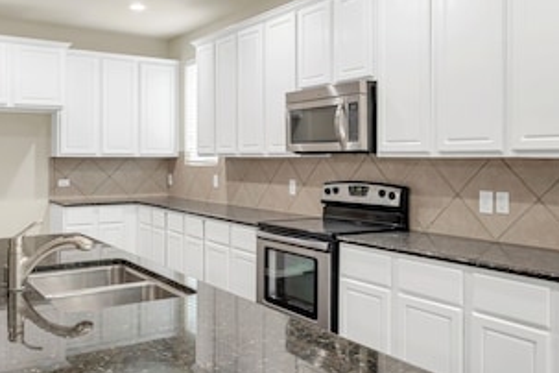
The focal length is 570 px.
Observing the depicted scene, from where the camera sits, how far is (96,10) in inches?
204

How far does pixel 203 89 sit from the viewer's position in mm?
5133

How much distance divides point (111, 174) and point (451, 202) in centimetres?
393

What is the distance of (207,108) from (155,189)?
1.68m

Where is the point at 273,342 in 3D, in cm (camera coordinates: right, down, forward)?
(-2, 36, 133)

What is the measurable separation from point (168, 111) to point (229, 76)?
1561 millimetres

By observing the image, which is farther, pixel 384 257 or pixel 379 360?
pixel 384 257

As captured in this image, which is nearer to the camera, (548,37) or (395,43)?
(548,37)

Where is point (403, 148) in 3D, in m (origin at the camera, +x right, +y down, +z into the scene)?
(0.70, -0.22, 3.25)

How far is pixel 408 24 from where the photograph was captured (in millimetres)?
3171

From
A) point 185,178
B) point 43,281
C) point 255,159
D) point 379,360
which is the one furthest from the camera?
point 185,178

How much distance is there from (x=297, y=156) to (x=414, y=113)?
4.03 ft

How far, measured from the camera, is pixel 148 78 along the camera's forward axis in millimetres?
5965

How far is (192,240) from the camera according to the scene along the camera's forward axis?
480 centimetres

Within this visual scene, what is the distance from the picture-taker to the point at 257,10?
16.6ft

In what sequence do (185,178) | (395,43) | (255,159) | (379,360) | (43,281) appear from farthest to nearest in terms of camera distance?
(185,178) > (255,159) > (395,43) > (43,281) > (379,360)

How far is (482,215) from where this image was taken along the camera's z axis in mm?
3149

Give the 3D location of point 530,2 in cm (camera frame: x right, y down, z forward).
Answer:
(113, -83, 258)

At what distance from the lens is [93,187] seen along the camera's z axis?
19.5 feet

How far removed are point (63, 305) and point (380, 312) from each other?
5.15ft

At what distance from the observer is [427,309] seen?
107 inches

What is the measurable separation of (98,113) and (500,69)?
4121 millimetres

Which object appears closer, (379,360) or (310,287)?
(379,360)
